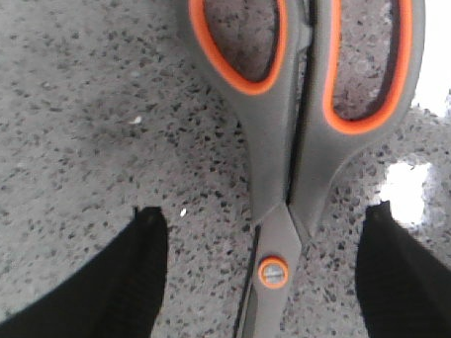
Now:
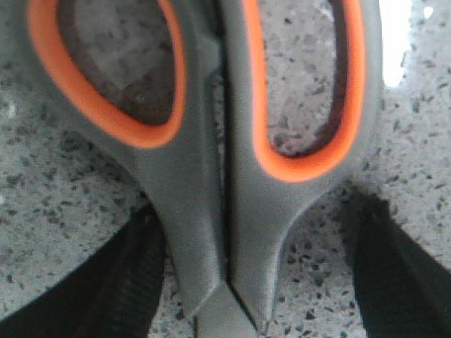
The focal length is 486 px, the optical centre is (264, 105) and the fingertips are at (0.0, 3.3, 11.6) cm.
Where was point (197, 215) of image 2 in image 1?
[273, 150]
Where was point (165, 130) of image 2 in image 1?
[261, 85]
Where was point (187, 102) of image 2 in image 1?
[282, 67]
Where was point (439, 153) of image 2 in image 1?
out of view
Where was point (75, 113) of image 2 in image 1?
[206, 62]
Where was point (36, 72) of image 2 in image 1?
[183, 33]
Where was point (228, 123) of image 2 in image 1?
[306, 89]
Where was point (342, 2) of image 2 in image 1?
[400, 14]
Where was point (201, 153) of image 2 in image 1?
[283, 106]
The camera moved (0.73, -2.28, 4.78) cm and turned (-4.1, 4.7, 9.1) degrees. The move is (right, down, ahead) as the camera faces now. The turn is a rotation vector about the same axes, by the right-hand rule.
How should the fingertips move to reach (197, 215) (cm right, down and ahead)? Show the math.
Match in image 1: (273, 150)
Lens distortion: small
With the camera's turn undone = (273, 150) rotated by (4.1, -4.7, -9.1) degrees = (238, 116)
Shift in y = 116 − 215 = -99 px
Pixels from centre = 116 − 105 = 11 px
Depth = (focal length × move down − pixels from centre × move ahead) ÷ shift = (486 × (-2.28) − 11 × 4.78) ÷ (-99) = (-1108.08 − 52.58) ÷ (-99) = -1160.66 ÷ (-99) = 11.7 cm
Right of the camera = (x − centre x) × depth ÷ focal length = (197 − 264) × 11.7 ÷ 486 = -1.6 cm
Down from the camera = (y − centre y) × depth ÷ focal length = (215 − 105) × 11.7 ÷ 486 = 2.6 cm
Offset = (right, down, depth) − fingertips = (-1.6, 2.6, 11.7) − (0.0, 3.3, 11.6) = (-1.6, -0.7, 0.1) cm
Is that point where the fingertips would close? yes
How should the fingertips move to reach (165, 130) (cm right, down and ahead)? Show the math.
Match in image 1: (261, 85)
Lens distortion: small
With the camera's turn undone = (261, 85) rotated by (4.1, -4.7, -9.1) degrees = (215, 54)
Shift in y = 54 − 130 = -76 px
Pixels from centre = 54 − 105 = -51 px
Depth = (focal length × move down − pixels from centre × move ahead) ÷ shift = (486 × (-2.28) − (-51) × 4.78) ÷ (-76) = (-1108.08 − (-243.78)) ÷ (-76) = -864.3 ÷ (-76) = 11.4 cm
Right of the camera = (x − centre x) × depth ÷ focal length = (165 − 264) × 11.4 ÷ 486 = -2.3 cm
Down from the camera = (y − centre y) × depth ÷ focal length = (130 − 105) × 11.4 ÷ 486 = 0.6 cm
Offset = (right, down, depth) − fingertips = (-2.3, 0.6, 11.4) − (0.0, 3.3, 11.6) = (-2.3, -2.7, -0.2) cm
Is that point where the fingertips would close? no
